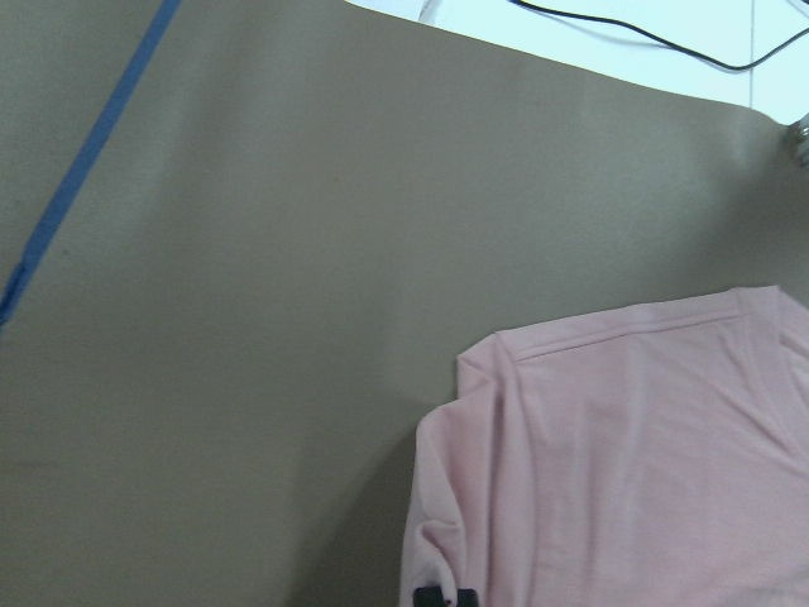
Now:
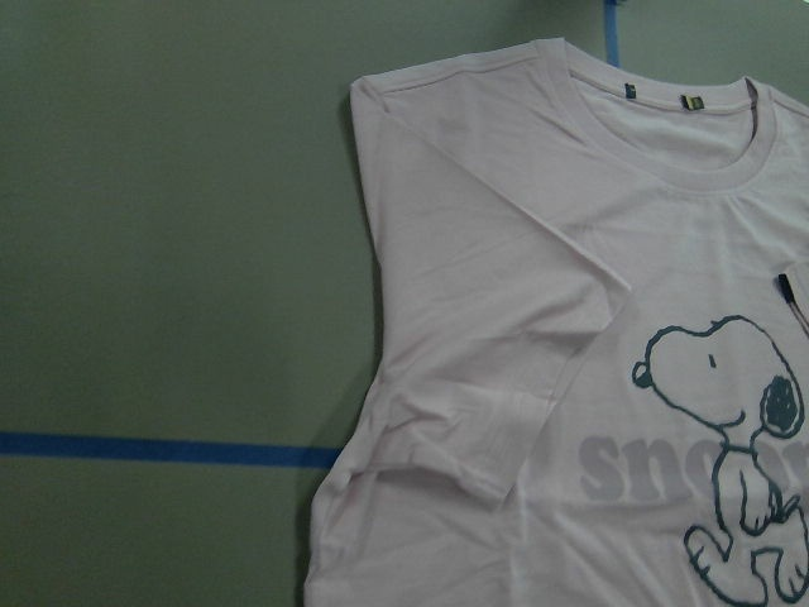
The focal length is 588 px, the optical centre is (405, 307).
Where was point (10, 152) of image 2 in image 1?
[63, 403]
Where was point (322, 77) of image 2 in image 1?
[445, 328]
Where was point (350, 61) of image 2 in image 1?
[484, 307]
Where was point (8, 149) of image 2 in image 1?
[61, 400]
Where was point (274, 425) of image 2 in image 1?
out of view
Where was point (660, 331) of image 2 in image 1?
out of view
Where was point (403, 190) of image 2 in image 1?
[523, 502]
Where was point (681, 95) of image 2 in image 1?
out of view
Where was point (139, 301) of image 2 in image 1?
out of view
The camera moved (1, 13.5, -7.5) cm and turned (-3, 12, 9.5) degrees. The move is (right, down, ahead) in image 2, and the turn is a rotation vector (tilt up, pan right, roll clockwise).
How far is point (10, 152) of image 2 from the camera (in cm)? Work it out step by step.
Match in image 1: (63, 403)
Lens distortion: small
Corrected for the turn = (63, 403) rotated by (3, -12, -9.5) degrees = (-99, 459)
Shift in y = 459 − 152 = 307 px
Pixels from centre = 459 − 307 = 152 px
Depth = (focal length × move down − pixels from centre × move ahead) / shift = (588 × 13.5 − 152 × (-7.5)) / 307 = (7938 − (-1140)) / 307 = 9078 / 307 = 29.6 cm
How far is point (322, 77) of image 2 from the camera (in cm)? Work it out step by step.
Match in image 1: (445, 328)
Lens distortion: small
Corrected for the turn = (445, 328) rotated by (3, -12, -9.5) degrees = (322, 301)
Shift in y = 301 − 77 = 224 px
Pixels from centre = 301 − 307 = -6 px
Depth = (focal length × move down − pixels from centre × move ahead) / shift = (588 × 13.5 − (-6) × (-7.5)) / 224 = (7938 − 45) / 224 = 7893 / 224 = 35.2 cm
